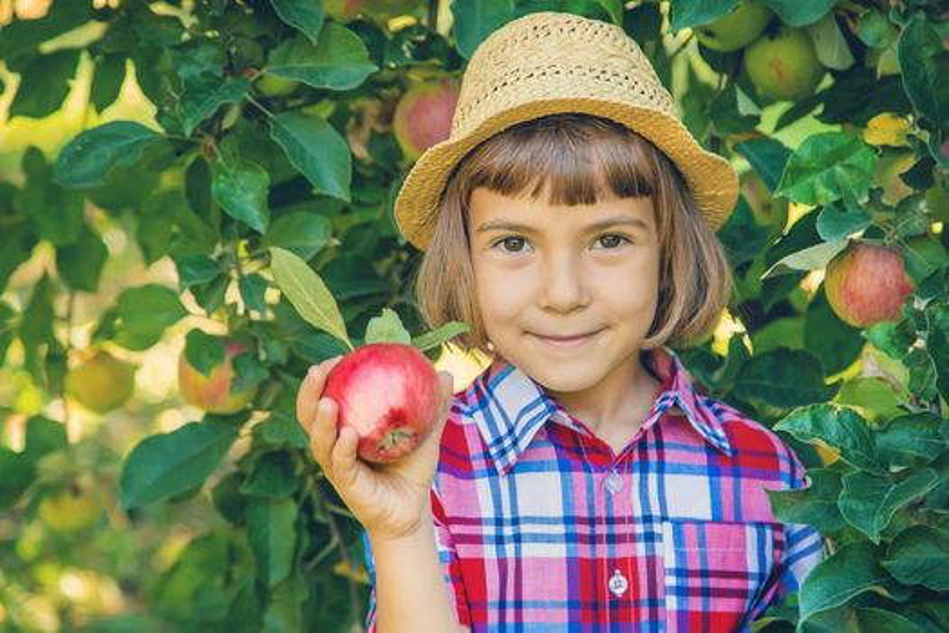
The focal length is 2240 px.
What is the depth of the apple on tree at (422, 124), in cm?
144.3
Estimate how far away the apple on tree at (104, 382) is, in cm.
169.2
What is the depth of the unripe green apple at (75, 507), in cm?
175.0
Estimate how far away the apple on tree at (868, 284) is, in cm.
128.8
